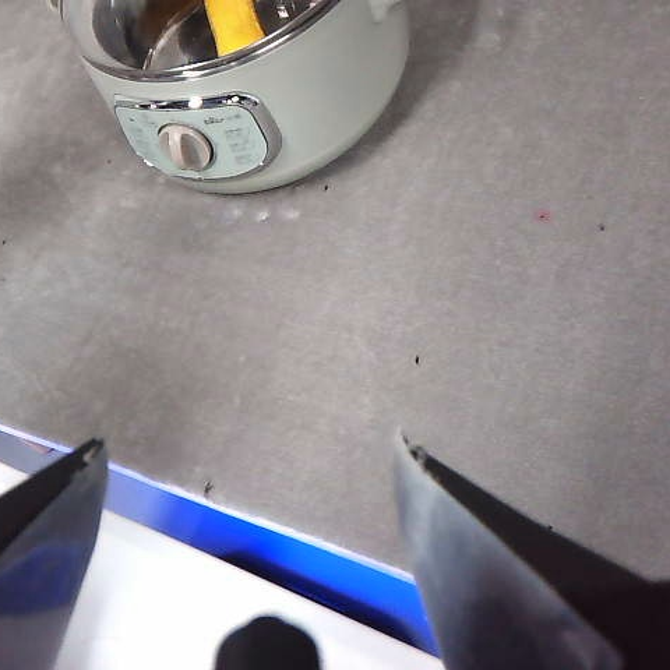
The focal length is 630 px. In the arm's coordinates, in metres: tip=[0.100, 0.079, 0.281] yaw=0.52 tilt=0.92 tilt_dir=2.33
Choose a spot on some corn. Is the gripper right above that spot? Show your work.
Corn: pixel (232, 23)
Where the gripper would land: (396, 618)
Gap right in the picture ~ -0.076 m
Gap up in the picture ~ 0.404 m
Picture right, in the arm's axes = (cos(yaw), sin(yaw)) = (cos(0.52), sin(0.52)) = (0.868, 0.497)
Picture up, in the arm's axes = (-sin(yaw), cos(yaw)) = (-0.497, 0.868)
Move = gap right * picture right + gap up * picture up = -0.076 * (0.868, 0.497) + 0.404 * (-0.497, 0.868) = (-0.267, 0.313) m
Goal = tip + move = (0.100, 0.079) + (-0.267, 0.313) = (-0.167, 0.392) m
Length of the move = sqrt((-0.267)**2 + 0.313**2) = 0.411 m
Lined up (within 0.02 m)? 0.411 >= 0.02, so no
